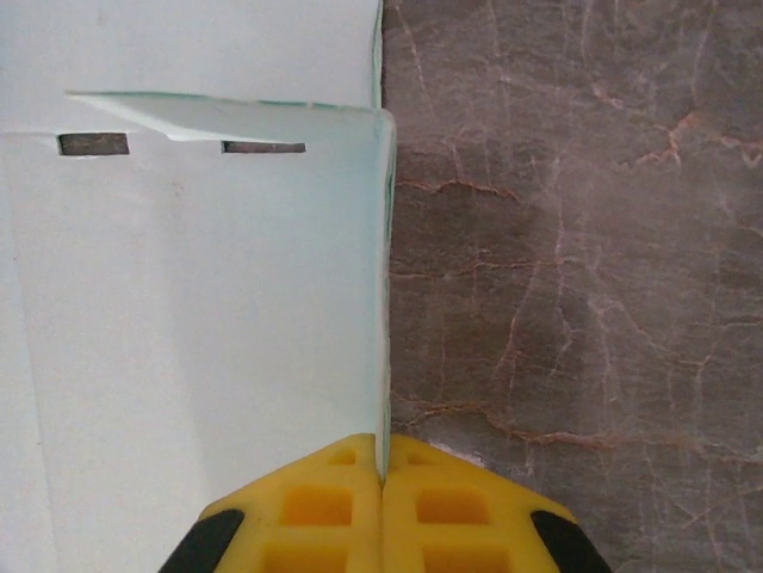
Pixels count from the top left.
The estimated depth of the paper box at (x=192, y=299) from the camera is five inches.
Relative to the jaws, the side-to-side position of the paper box at (x=192, y=299) is two inches to the left.
